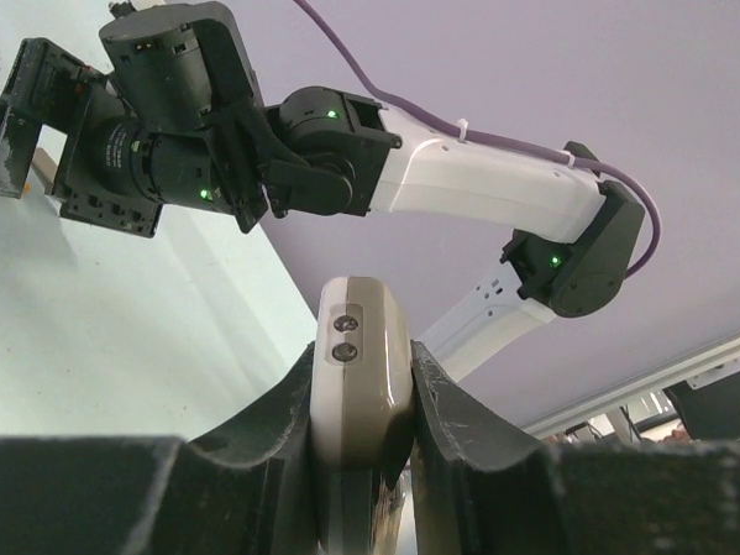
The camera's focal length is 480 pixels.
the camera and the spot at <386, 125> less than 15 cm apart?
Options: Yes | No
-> No
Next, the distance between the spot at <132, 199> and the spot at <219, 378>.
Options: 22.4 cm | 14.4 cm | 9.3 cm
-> 22.4 cm
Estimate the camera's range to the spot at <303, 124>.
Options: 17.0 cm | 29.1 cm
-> 29.1 cm
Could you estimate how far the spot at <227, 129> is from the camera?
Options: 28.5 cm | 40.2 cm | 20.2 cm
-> 28.5 cm
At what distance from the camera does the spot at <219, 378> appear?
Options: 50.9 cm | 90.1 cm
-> 50.9 cm
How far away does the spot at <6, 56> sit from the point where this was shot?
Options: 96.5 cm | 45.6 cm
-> 45.6 cm
